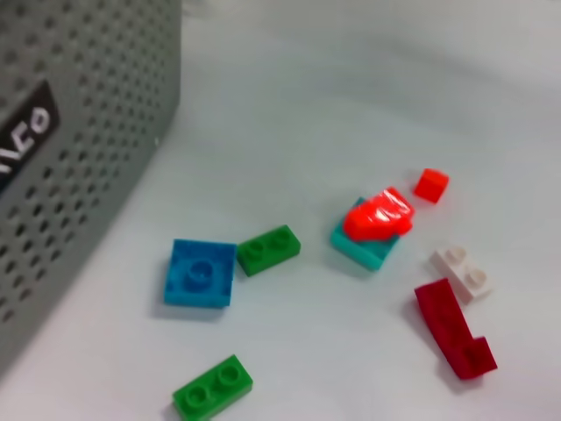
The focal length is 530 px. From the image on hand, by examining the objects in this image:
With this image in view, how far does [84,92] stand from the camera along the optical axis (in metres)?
0.205

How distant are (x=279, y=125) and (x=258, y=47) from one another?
0.272 feet

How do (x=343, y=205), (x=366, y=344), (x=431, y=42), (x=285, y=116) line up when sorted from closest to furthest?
(x=366, y=344)
(x=343, y=205)
(x=285, y=116)
(x=431, y=42)

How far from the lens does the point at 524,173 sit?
0.343 metres

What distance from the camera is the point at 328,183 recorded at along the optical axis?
31.9 cm

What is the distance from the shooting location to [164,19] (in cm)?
26.1

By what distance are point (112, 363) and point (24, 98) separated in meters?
0.123

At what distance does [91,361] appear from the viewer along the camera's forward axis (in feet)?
0.778

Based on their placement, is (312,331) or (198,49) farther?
(198,49)

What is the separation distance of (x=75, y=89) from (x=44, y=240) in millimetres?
61

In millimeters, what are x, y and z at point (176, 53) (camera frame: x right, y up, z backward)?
(-54, 88, -293)

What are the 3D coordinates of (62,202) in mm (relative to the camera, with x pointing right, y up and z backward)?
(-85, 5, -215)

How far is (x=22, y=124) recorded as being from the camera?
6.86 inches

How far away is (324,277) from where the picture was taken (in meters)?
0.278

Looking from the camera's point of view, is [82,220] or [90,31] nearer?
[90,31]

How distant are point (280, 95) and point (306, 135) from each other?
0.041 meters

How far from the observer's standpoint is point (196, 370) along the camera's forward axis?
24.0 cm

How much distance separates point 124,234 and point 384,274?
0.138 metres

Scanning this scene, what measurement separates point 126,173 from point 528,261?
8.75 inches

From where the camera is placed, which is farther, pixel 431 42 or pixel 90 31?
pixel 431 42

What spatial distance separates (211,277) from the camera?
0.258m

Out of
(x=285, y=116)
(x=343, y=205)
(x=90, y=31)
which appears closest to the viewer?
(x=90, y=31)

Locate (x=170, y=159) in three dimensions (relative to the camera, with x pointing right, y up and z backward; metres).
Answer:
(-0.062, 0.033, -0.316)
